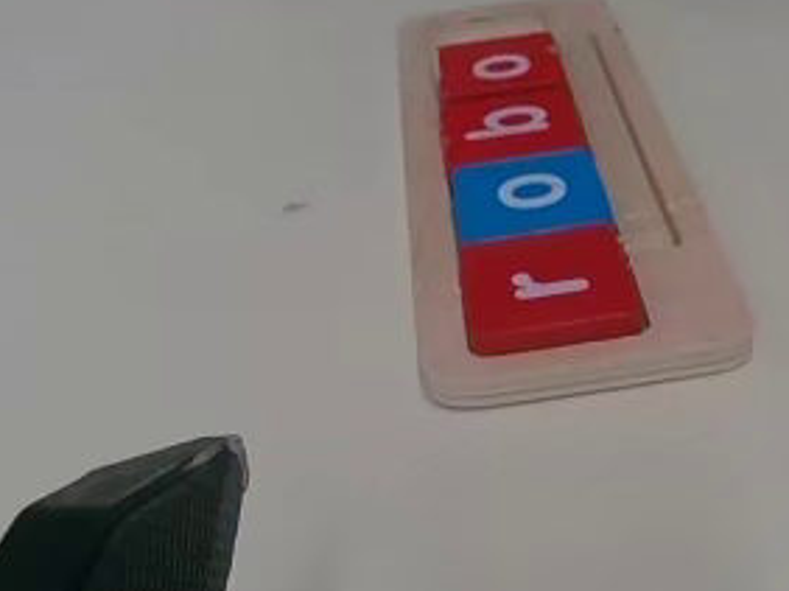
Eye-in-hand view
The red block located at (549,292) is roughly 0.033 metres across.
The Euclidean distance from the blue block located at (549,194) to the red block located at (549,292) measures 0.034 metres.
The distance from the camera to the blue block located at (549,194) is 0.239 metres.
